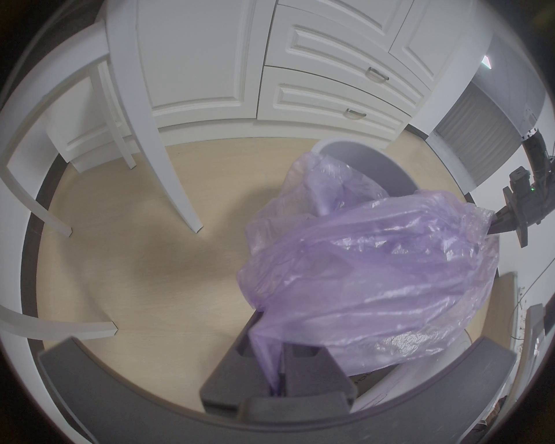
Measured in 3D, the distance from point (x=284, y=94) to point (x=219, y=287) is 57 cm.
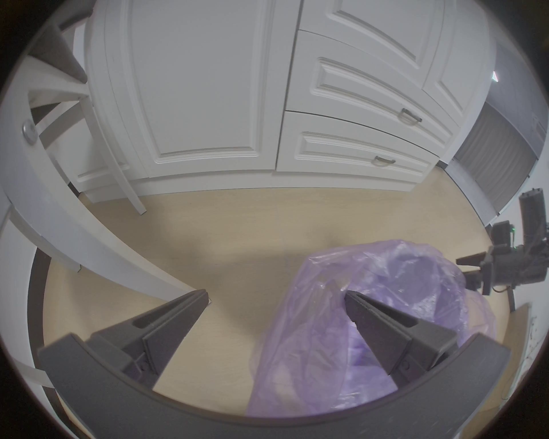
Measured in 3D, the distance from point (x=343, y=191) to point (x=270, y=191) is 30 cm.
